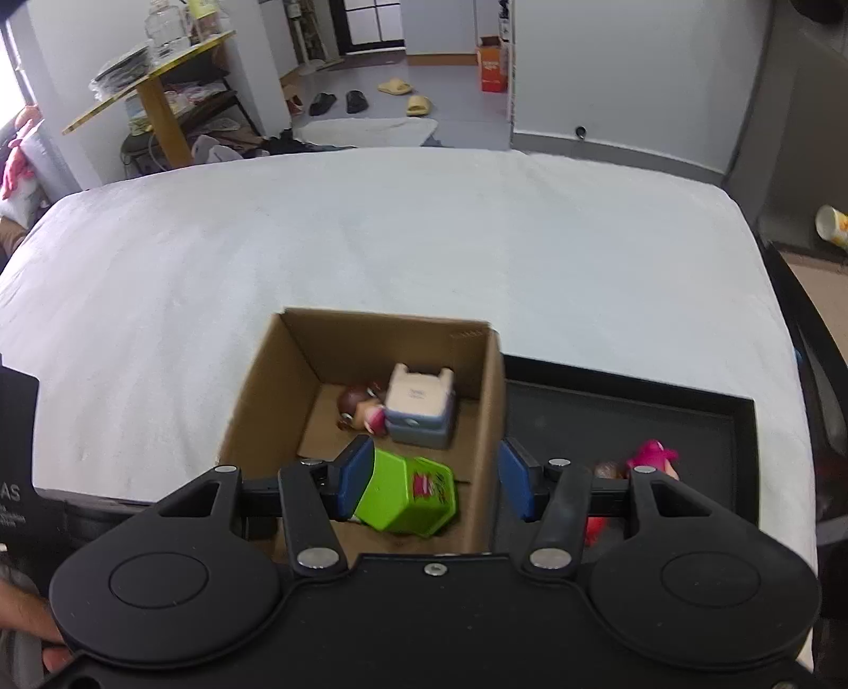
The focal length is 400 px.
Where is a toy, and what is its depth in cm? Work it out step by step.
Pixel: (419, 403)
Opposite edges: (415, 445), (422, 373)
Apparent span = sqrt((422 - 415)^2 + (445 - 373)^2) = 72 px
Actual span: about 5.1 cm
Distance = focal length * actual span / apparent span = 400 * 5.1 / 72 = 28.3 cm
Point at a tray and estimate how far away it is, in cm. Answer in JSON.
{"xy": [578, 415], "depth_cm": 29.6}
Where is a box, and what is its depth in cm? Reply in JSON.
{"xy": [493, 53], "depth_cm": 151.3}
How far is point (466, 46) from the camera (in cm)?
190.7
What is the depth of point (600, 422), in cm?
29.1
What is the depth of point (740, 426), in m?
0.26
